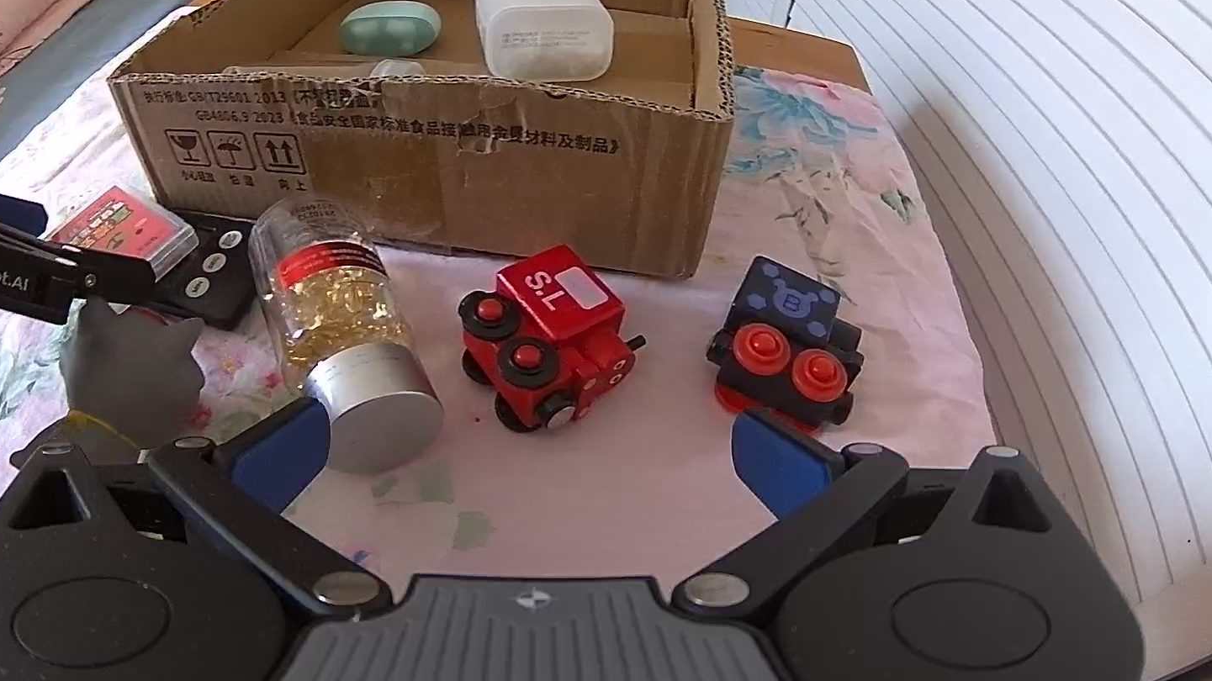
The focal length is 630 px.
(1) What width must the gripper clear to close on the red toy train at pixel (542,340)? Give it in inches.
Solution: 2.0 in
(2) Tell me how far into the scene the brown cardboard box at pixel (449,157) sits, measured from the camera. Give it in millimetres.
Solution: 215 mm
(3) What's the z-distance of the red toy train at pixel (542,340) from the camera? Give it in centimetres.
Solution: 19.0 cm
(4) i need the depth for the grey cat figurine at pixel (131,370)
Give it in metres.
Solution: 0.166 m
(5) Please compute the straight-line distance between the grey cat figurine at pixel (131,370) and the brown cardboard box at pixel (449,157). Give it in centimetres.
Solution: 13.0 cm
